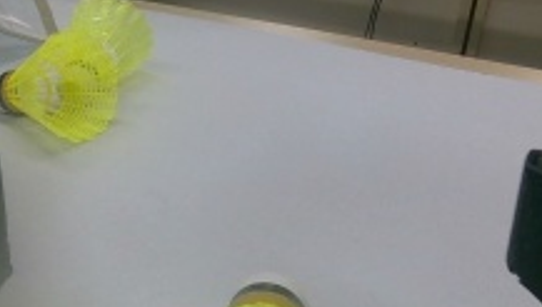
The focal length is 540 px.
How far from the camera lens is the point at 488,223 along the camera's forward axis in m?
0.261

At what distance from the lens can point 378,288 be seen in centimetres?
21.7

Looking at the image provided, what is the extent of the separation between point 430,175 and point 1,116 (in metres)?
0.256

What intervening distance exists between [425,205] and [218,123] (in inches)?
5.13

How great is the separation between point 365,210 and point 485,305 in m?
0.067

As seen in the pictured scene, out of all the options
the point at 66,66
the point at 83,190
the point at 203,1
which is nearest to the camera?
the point at 83,190

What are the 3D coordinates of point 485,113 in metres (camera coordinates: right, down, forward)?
(0.137, -0.026, 0.368)

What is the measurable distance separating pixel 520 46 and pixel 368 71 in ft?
3.895

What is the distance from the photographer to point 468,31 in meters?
1.487

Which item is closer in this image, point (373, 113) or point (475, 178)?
point (475, 178)

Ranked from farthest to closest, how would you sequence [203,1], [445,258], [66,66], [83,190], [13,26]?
[203,1] > [13,26] > [66,66] > [83,190] > [445,258]

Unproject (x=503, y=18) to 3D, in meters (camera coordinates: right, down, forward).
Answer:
(0.586, -0.345, 1.446)

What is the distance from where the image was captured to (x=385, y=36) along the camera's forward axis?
158.6 centimetres

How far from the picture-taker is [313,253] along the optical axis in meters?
0.233

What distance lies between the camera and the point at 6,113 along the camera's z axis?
12.83 inches

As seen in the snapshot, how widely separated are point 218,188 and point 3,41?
0.960 feet

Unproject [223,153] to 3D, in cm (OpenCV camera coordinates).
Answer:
(-2.7, 0.0, 30.1)

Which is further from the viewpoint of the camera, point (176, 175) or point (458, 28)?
point (458, 28)

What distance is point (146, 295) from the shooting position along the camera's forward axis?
202 mm

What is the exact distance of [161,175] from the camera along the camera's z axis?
0.276 m

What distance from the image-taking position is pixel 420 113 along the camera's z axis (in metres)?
0.362

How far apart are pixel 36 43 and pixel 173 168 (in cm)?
24.2

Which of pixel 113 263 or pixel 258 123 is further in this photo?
pixel 258 123
